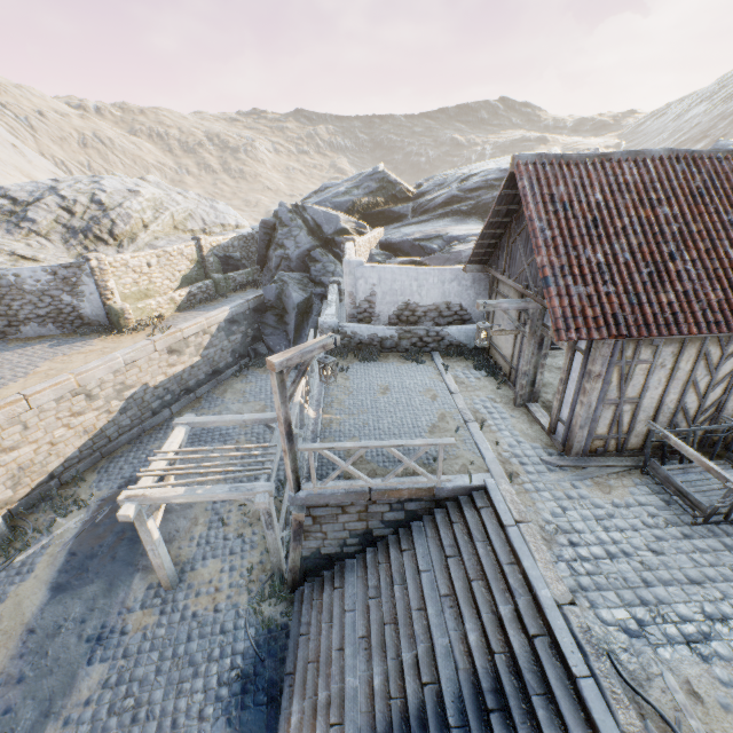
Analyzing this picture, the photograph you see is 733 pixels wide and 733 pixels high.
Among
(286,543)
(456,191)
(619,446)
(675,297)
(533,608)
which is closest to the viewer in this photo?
(533,608)

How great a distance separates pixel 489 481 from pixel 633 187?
6963 mm

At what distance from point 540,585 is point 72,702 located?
912cm

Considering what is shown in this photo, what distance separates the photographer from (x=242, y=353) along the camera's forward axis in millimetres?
20156

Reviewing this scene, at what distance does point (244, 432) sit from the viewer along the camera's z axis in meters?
14.9

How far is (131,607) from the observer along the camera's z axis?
8758 millimetres

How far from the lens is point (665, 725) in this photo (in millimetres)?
4164

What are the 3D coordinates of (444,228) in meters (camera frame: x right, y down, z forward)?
(4.54, -7.98, 21.20)

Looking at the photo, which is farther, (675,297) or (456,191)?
(456,191)

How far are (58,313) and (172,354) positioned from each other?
5.29 metres

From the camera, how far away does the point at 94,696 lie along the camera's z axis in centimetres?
723

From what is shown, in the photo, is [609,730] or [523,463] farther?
[523,463]

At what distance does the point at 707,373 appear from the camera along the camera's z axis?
7301 mm

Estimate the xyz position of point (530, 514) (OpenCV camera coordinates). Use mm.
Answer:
(3058, 2760, 6820)

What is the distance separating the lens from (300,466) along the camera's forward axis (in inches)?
320

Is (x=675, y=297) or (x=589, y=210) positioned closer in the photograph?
(x=675, y=297)

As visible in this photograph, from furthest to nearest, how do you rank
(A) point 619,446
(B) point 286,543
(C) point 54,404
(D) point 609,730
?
(C) point 54,404 > (B) point 286,543 > (A) point 619,446 > (D) point 609,730

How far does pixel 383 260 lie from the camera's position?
2147 cm

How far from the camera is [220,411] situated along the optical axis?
16297 millimetres

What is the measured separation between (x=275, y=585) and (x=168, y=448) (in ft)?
14.2

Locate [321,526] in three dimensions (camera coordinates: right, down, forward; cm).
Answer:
(-98, 348, 798)

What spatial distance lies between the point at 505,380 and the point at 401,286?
15.6ft

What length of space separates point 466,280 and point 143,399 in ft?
44.2
